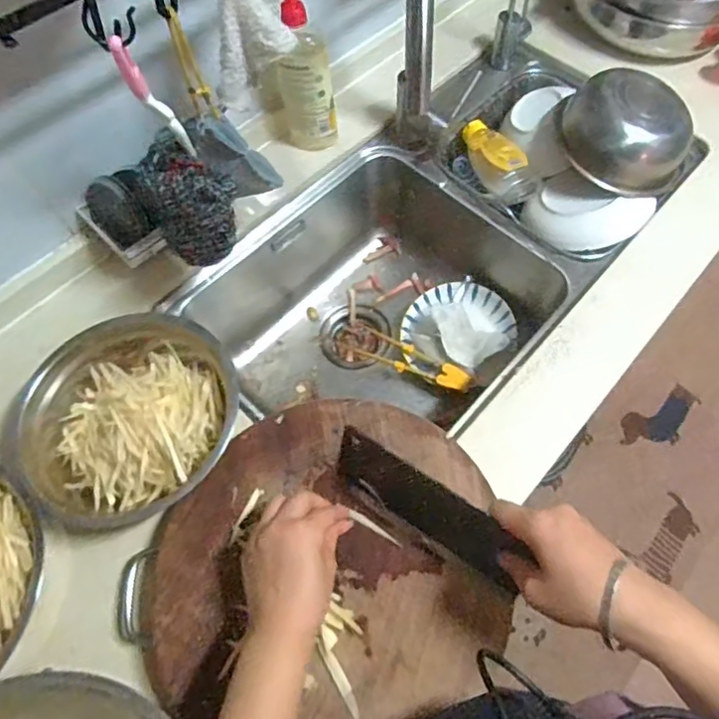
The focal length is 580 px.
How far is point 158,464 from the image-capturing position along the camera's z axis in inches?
24.00

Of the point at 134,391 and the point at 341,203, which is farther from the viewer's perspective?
the point at 341,203

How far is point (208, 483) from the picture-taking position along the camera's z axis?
0.59 m

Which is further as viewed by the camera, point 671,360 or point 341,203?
point 671,360

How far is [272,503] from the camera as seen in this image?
1.737 ft

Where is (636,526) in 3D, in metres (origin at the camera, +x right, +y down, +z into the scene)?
(0.656, 0.392, 1.363)

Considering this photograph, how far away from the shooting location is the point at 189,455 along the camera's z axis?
628 millimetres

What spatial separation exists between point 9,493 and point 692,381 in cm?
145.5

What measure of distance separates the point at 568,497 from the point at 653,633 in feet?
3.54

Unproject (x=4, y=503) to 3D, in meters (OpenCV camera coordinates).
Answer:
(-0.318, 0.127, 0.572)

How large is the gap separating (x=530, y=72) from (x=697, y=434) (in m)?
1.03

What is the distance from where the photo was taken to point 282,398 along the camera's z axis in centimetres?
88.3

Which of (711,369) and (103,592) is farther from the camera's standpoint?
(711,369)

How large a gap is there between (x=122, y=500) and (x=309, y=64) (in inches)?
20.98

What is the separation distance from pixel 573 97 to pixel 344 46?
1.097 feet

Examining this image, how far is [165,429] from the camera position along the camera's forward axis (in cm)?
59.4

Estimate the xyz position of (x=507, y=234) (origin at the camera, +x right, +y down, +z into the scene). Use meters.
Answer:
(0.205, -0.173, 0.771)

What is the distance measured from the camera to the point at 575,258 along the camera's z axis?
0.76m

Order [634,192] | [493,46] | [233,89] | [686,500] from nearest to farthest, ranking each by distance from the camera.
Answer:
[233,89] → [634,192] → [493,46] → [686,500]

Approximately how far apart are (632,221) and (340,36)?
0.48 m

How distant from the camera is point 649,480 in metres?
1.40

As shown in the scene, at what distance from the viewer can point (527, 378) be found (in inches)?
26.10

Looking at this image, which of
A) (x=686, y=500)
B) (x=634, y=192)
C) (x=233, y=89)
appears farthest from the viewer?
(x=686, y=500)
